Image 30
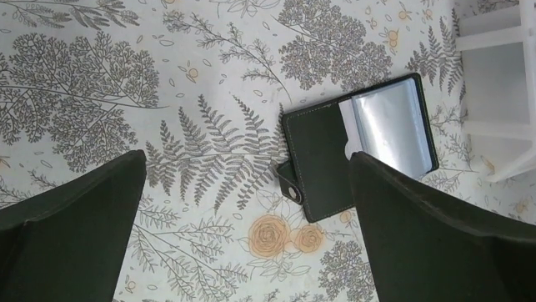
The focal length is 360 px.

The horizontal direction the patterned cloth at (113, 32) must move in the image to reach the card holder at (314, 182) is right.
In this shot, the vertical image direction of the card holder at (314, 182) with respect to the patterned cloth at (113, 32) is down.
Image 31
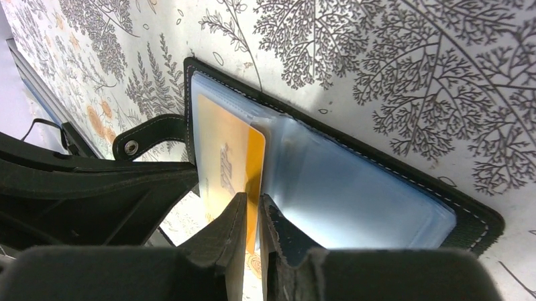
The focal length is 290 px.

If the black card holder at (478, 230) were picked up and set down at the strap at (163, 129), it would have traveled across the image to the left.
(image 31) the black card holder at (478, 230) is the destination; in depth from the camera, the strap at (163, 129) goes closer
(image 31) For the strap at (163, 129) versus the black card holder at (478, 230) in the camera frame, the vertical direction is up.
